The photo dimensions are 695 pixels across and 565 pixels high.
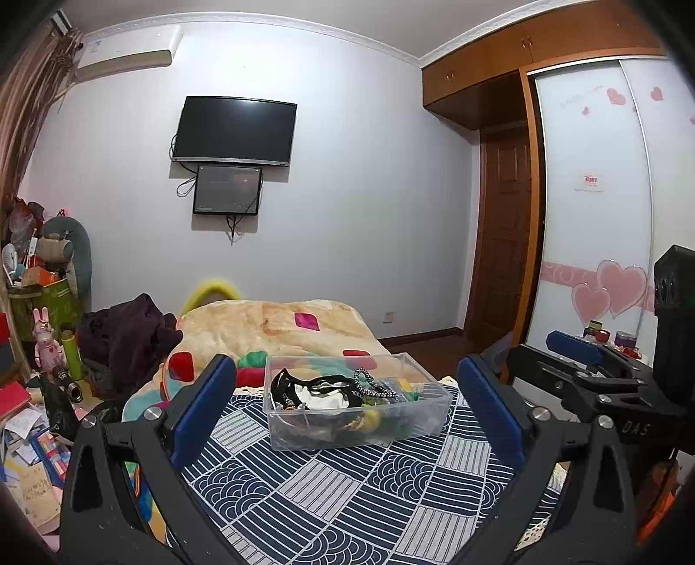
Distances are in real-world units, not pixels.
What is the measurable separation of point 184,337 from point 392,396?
668mm

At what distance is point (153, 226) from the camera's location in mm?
1266

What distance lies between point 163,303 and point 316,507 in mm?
1623

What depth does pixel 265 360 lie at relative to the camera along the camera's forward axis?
2.252 ft

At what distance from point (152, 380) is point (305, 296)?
4.167 ft

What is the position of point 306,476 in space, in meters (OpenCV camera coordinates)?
(-0.051, 0.235, 0.257)

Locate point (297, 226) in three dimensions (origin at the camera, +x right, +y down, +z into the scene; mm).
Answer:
(-323, -351, 1663)

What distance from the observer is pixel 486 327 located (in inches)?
84.07

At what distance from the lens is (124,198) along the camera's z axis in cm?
114.0

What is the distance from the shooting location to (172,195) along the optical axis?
128.3cm

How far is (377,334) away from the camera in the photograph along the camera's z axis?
2108 mm

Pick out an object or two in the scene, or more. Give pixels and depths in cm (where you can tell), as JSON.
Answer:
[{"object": "wooden door", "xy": [504, 235], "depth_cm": 196.0}, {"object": "black wall-mounted television", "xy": [234, 131], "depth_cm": 129.9}, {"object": "clear rectangular plastic bin", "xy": [356, 428]}, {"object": "navy-and-white patterned cloth", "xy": [347, 487], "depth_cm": 24.6}]

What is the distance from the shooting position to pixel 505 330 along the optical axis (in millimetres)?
1928

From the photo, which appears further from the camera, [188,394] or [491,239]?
[491,239]

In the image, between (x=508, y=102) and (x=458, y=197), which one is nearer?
(x=508, y=102)

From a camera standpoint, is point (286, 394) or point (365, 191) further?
point (365, 191)

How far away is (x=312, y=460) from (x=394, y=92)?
2.29 metres

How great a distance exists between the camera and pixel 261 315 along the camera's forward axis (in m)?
0.88
